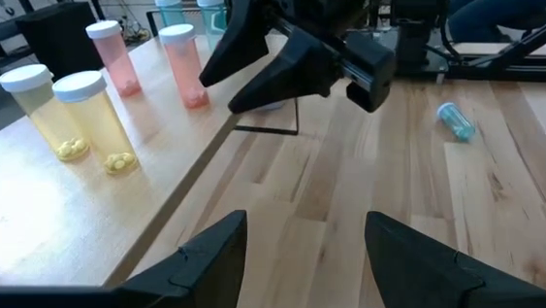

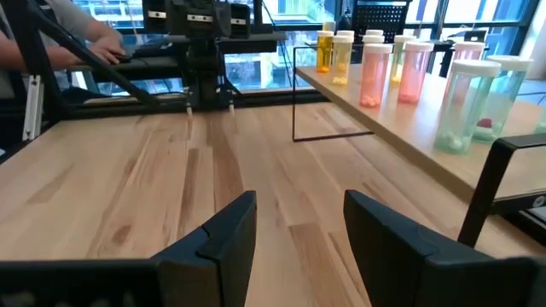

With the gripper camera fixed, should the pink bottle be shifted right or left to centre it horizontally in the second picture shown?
Left.
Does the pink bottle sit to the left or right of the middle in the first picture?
Left.
